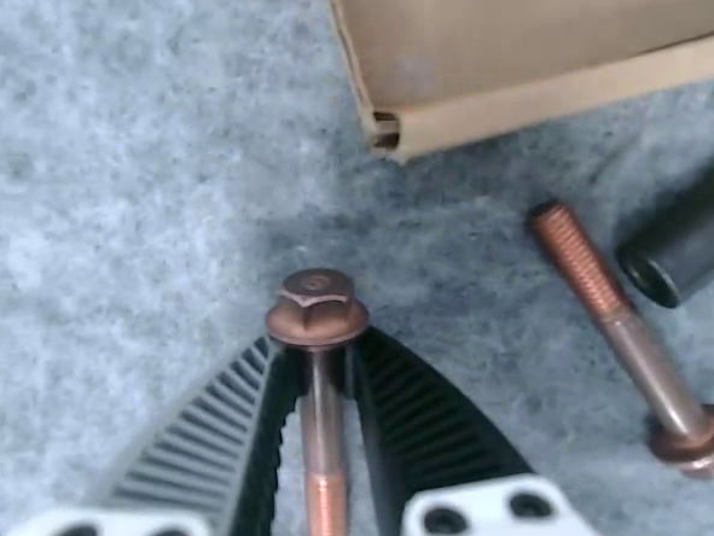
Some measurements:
How far from pixel (305,316) is pixel (476,432)?
A) 4.1 centimeters
B) 8.7 centimeters
Answer:
A) 4.1 centimeters
How far from the camera would you say pixel (411,240) is?
A) 13.6 centimeters
B) 6.2 centimeters
C) 29.8 centimeters
D) 65.4 centimeters
Answer:
A) 13.6 centimeters
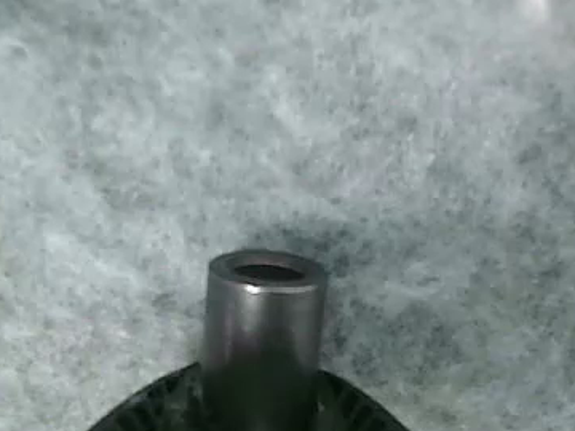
How far from pixel (118,74) is pixel (336,315)?
A) 5.3 centimeters
B) 3.0 centimeters
C) 9.3 centimeters
Answer:
A) 5.3 centimeters
How far from the camera would you say pixel (336,315) is?
A) 12.3 centimeters
B) 3.5 centimeters
C) 6.5 centimeters
D) 1.9 centimeters
Answer:
A) 12.3 centimeters
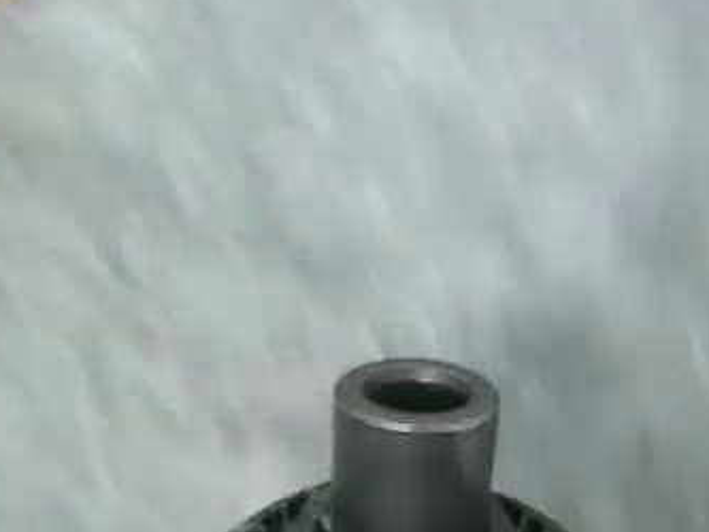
How far from pixel (101,390) is pixel (441,198)?
A) 6.7 centimeters
B) 31.7 centimeters
C) 14.6 centimeters
Answer:
A) 6.7 centimeters
How far from the camera would you say pixel (541,150) is?
A) 12.2 centimeters
B) 17.6 centimeters
C) 5.9 centimeters
D) 8.5 centimeters
Answer:
B) 17.6 centimeters
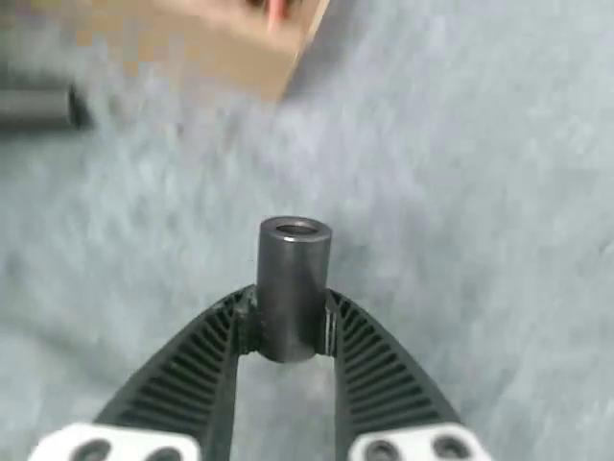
How far from pixel (296,155) is pixel (88,66)?
A) 9.0 centimeters
B) 4.3 centimeters
Answer:
A) 9.0 centimeters
How far from the camera would you say pixel (296,155) is?
A) 18.7 centimeters
B) 13.1 centimeters
Answer:
A) 18.7 centimeters
